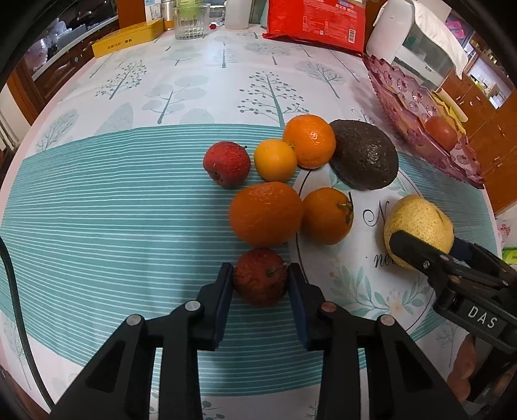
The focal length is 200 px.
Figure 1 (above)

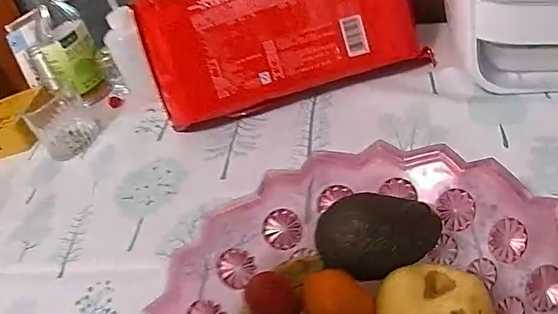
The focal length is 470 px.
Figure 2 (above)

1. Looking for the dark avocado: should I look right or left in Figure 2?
Right.
